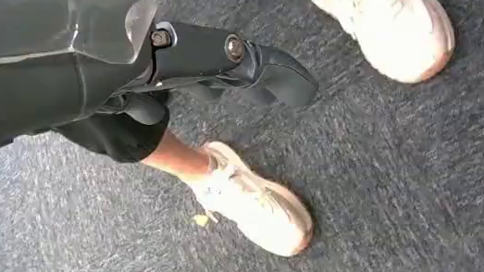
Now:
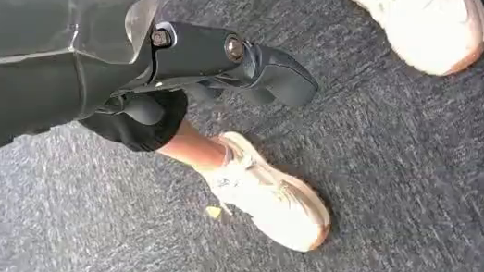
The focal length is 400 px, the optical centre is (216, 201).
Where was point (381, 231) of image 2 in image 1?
[361, 234]
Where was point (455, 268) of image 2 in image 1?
[432, 267]
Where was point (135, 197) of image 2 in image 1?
[125, 208]
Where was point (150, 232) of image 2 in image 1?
[140, 242]
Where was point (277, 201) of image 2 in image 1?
[260, 207]
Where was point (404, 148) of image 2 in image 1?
[380, 153]
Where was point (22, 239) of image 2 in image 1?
[15, 252]
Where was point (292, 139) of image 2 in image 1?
[275, 147]
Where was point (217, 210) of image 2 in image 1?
[205, 218]
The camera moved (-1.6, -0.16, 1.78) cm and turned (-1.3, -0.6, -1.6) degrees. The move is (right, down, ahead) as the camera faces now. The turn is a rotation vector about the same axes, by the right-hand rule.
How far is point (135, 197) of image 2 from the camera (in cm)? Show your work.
Same point in image 1: (125, 208)
Lens distortion: small
Corrected for the turn = (125, 208) rotated by (1.3, 0.6, 1.6) degrees = (129, 196)
Parallax in x = 129 - 135 = -6 px, too small to triangulate
Depth: about 84.8 cm
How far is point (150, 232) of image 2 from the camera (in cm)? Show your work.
Same point in image 1: (140, 242)
Lens distortion: small
Corrected for the turn = (140, 242) rotated by (1.3, 0.6, 1.6) degrees = (143, 231)
Parallax in x = 143 - 150 = -7 px, too small to triangulate
Depth: about 82.2 cm
